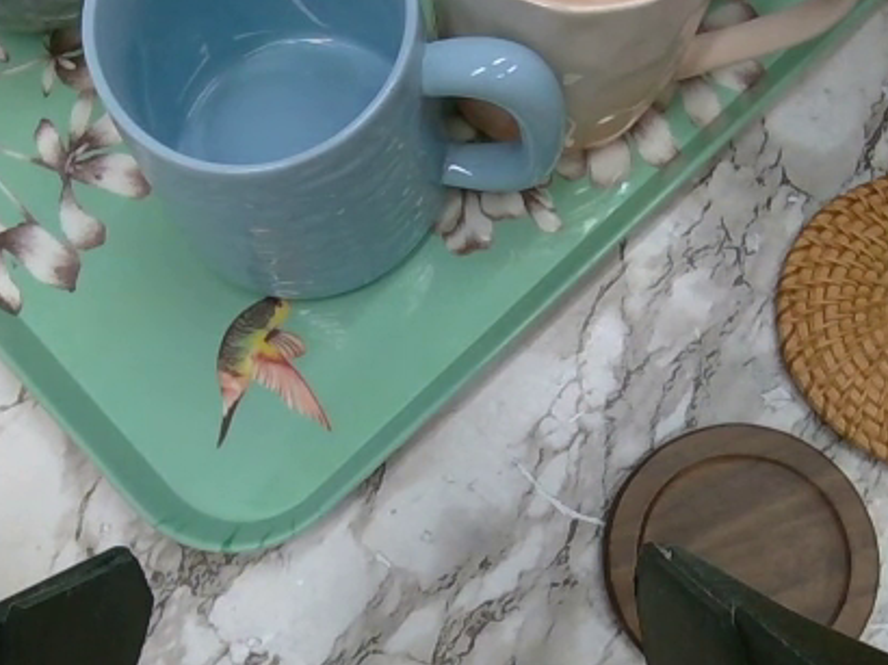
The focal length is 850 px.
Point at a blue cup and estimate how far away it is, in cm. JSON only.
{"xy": [271, 81], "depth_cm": 30.2}
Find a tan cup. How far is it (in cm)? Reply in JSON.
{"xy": [618, 24], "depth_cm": 22.1}
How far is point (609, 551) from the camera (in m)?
0.282
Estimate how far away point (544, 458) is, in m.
0.293
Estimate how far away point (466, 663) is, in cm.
28.4
